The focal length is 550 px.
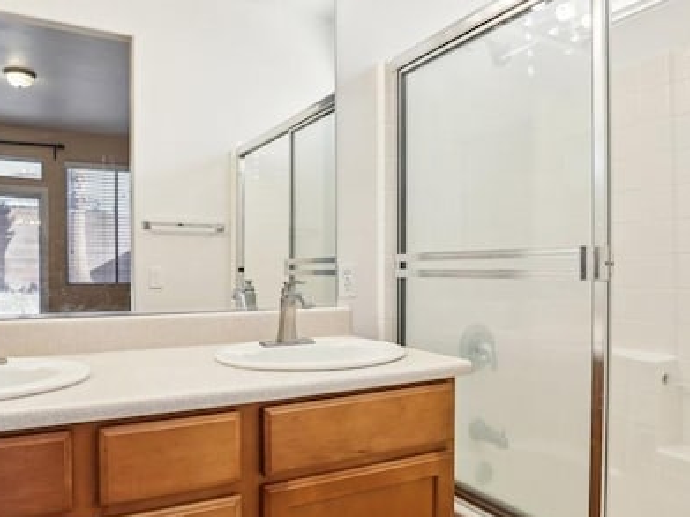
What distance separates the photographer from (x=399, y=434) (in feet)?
4.28

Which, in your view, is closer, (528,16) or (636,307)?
(528,16)

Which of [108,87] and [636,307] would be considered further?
[636,307]

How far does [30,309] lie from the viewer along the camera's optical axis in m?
1.42

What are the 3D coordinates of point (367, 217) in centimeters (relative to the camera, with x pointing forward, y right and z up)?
(200, 8, 15)

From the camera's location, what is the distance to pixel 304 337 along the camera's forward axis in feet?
5.90

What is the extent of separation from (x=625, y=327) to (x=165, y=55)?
212 centimetres

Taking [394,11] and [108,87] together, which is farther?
[394,11]

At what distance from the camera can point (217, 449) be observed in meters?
1.05

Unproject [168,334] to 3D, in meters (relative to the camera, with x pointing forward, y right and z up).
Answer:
(1.58, -0.53, -0.23)

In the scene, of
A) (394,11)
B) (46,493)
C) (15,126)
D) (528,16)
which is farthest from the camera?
(394,11)

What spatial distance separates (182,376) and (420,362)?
23.7 inches

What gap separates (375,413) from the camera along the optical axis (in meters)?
1.26

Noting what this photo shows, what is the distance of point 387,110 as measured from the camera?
202 centimetres

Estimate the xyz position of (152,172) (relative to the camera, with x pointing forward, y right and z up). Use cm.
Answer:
(163, -60, 27)

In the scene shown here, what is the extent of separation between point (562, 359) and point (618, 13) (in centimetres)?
165

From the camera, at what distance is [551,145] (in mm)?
1747

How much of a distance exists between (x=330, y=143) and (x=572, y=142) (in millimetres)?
794

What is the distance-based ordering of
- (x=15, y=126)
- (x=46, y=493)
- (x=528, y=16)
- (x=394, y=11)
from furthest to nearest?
(x=394, y=11) → (x=528, y=16) → (x=15, y=126) → (x=46, y=493)

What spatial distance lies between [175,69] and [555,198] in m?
1.23

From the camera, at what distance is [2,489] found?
0.85m

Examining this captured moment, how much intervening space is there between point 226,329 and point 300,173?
2.05ft

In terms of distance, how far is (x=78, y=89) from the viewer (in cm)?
151
